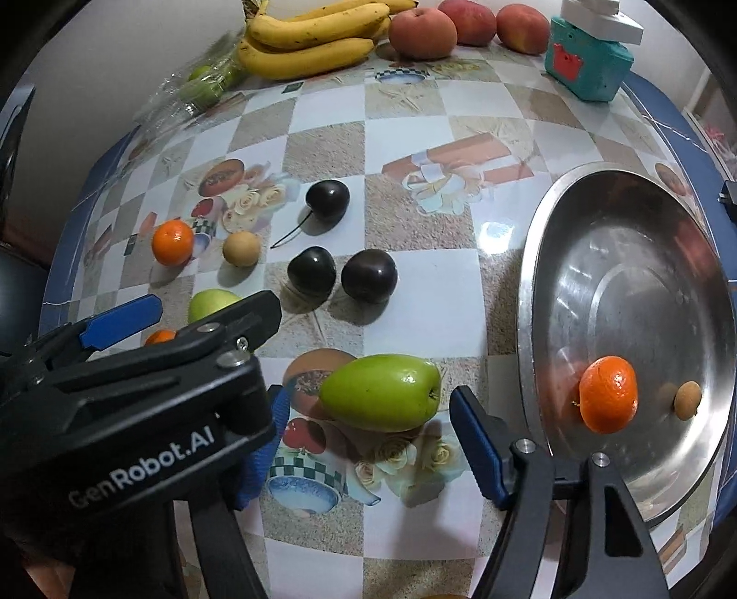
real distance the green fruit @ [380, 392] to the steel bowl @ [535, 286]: 0.084 metres.
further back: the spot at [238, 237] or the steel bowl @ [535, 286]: The spot at [238, 237].
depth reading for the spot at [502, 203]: 0.155 metres.
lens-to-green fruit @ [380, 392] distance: 0.114 metres.
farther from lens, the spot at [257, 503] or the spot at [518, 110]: The spot at [518, 110].
